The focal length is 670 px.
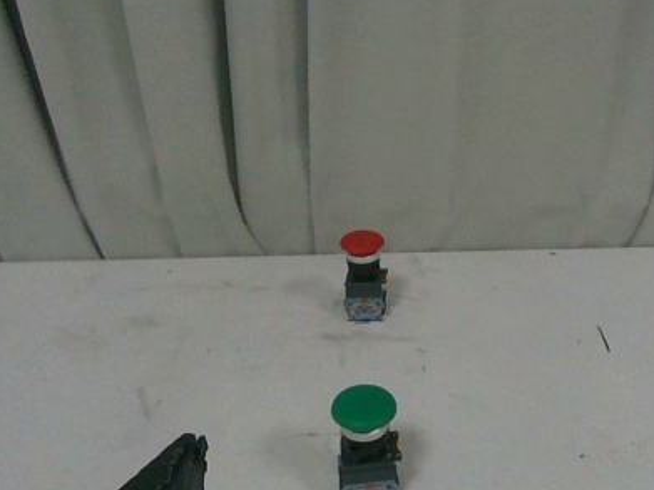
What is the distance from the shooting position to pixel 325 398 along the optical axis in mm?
505

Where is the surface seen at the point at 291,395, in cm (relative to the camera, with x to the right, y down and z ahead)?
(-2.7, 11.6, 51.3)

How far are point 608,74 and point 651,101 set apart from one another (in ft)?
0.172

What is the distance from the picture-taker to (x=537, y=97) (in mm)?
590

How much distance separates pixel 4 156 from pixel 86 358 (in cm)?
22.5

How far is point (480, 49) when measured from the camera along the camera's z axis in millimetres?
573

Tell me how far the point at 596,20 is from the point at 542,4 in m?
0.048

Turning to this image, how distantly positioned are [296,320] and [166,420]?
0.505 feet

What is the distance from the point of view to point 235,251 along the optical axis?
71.6 cm

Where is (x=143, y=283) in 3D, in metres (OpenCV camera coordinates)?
(-0.183, 0.040, 0.688)

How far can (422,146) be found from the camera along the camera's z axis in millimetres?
625

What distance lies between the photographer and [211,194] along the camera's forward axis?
668mm

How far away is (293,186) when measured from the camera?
660 mm

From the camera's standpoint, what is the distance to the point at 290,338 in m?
0.580

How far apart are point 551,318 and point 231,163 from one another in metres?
0.332

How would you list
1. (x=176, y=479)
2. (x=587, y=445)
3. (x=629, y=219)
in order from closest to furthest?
(x=176, y=479), (x=587, y=445), (x=629, y=219)

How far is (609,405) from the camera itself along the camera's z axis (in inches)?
18.43

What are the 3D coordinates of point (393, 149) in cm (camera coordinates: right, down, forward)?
(6.4, -8.9, 62.9)

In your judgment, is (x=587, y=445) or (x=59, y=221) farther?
(x=59, y=221)

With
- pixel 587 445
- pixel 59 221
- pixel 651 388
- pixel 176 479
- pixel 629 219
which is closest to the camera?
pixel 176 479

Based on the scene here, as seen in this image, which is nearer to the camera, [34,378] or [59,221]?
[34,378]

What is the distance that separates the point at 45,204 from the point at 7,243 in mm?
75

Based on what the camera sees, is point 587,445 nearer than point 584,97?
Yes
